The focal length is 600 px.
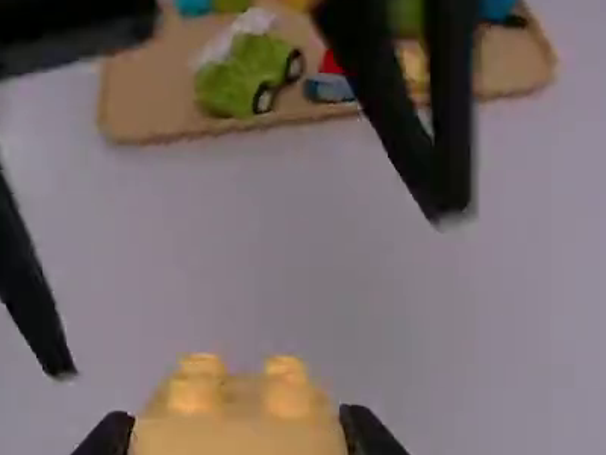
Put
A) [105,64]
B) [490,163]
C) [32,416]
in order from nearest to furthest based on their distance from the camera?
[32,416] < [490,163] < [105,64]

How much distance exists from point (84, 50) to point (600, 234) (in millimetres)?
362

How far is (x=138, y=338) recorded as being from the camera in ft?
1.241

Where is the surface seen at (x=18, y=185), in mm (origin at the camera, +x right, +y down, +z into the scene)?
(-233, -34, 465)

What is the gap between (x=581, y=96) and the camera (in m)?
0.480

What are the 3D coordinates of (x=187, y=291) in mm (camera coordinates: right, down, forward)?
(-79, 44, 397)

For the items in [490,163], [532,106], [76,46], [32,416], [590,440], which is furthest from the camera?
[532,106]

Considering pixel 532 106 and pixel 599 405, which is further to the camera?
pixel 532 106

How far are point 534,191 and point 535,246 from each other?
0.046 meters

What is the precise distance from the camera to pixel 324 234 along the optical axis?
0.418m

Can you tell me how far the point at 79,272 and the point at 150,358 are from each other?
92 millimetres

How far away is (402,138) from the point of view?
0.157 metres

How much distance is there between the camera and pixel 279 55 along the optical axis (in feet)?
1.616

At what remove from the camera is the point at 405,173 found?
16.0 centimetres

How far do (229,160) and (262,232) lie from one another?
0.255 feet

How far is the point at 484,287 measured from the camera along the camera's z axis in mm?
386

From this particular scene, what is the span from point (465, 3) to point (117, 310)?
32.3cm

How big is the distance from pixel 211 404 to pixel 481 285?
1.052ft

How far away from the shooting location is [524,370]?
0.353 m

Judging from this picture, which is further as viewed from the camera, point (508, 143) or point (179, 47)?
point (179, 47)

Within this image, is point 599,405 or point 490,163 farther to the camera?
point 490,163

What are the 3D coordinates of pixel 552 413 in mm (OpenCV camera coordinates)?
(135, 101, 338)

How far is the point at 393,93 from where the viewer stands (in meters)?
0.160
